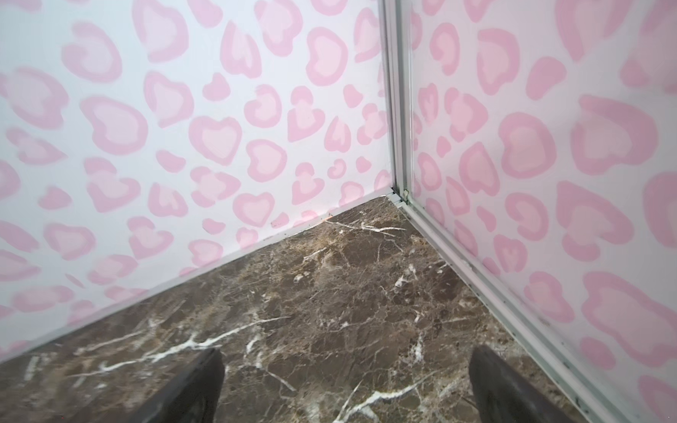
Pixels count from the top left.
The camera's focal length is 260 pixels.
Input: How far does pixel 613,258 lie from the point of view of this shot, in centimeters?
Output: The range from the camera to pixel 613,258 is 23.3 centimeters.
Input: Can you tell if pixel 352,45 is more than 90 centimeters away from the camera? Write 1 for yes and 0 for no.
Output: 0
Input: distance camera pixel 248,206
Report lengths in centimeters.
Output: The z-distance from the camera to pixel 248,206 is 47.2 centimeters.
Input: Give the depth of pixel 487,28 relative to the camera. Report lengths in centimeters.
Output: In camera coordinates, pixel 487,28 has a depth of 27.2 centimeters.
